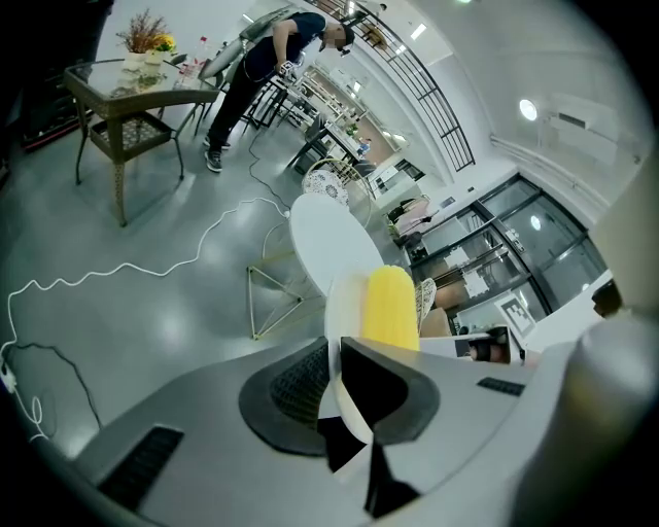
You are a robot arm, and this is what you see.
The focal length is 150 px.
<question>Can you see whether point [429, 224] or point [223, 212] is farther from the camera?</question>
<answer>point [429, 224]</answer>
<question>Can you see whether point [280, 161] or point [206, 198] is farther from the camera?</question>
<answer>point [280, 161]</answer>
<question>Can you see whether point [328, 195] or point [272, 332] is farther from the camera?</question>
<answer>point [328, 195]</answer>
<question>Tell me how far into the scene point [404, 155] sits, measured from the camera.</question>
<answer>493.4 centimetres</answer>
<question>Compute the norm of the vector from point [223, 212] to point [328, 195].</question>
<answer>74.3 centimetres</answer>
